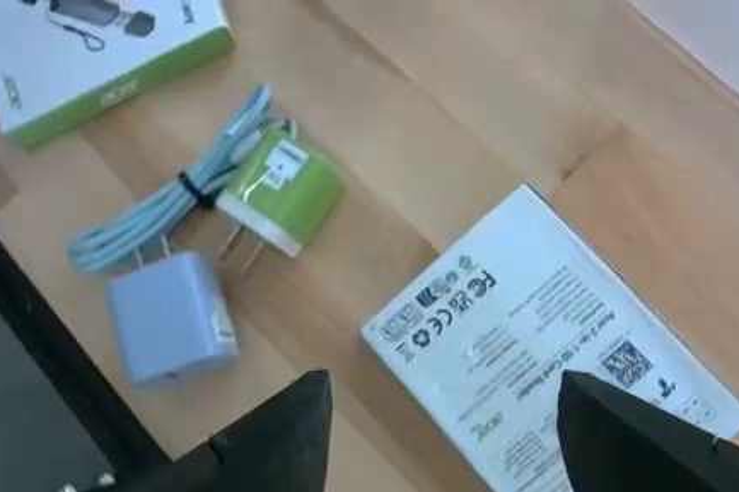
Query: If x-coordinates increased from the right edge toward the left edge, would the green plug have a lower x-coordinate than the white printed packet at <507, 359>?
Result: No.
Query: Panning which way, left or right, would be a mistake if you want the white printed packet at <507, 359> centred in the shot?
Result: Left.
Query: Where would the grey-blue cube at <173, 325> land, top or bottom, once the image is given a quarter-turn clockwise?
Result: Top.
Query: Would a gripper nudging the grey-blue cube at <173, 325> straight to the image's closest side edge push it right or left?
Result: Left.
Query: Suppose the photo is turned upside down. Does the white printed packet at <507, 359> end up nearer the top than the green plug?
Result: Yes.
